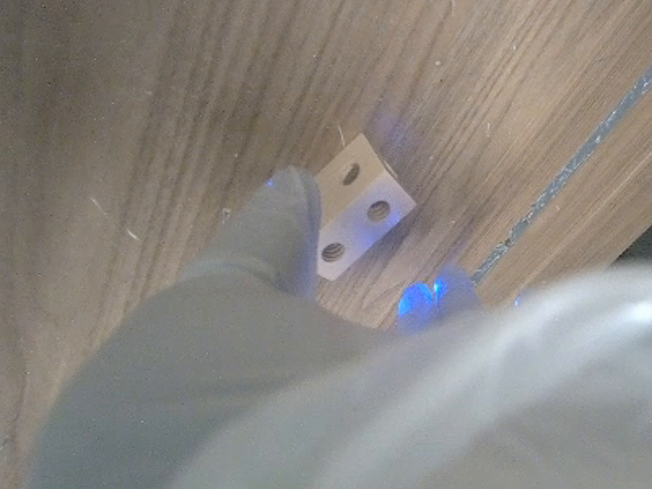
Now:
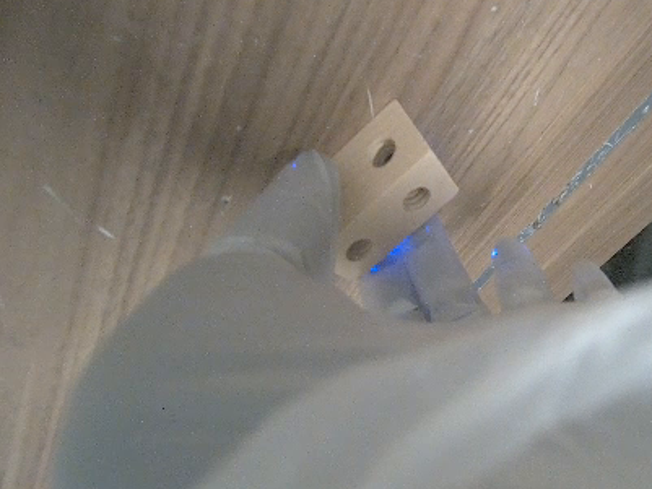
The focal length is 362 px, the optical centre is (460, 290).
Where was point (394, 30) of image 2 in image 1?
[356, 80]
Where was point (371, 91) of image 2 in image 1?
[341, 127]
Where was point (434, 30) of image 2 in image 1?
[390, 79]
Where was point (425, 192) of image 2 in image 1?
[386, 205]
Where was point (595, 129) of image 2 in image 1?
[551, 156]
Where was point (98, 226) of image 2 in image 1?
[127, 229]
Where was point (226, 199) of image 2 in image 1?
[227, 210]
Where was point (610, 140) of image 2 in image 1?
[568, 166]
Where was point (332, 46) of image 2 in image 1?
[308, 93]
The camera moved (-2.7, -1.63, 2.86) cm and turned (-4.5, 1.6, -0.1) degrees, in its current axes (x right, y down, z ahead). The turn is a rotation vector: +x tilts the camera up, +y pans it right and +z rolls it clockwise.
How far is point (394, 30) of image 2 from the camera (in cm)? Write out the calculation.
Match in image 1: (356, 80)
Lens distortion: small, but non-square pixels can throw off triangulation
Depth ~ 11.9 cm
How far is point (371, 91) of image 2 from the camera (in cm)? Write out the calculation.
Match in image 1: (341, 127)
Lens distortion: small, but non-square pixels can throw off triangulation
Depth ~ 13.1 cm
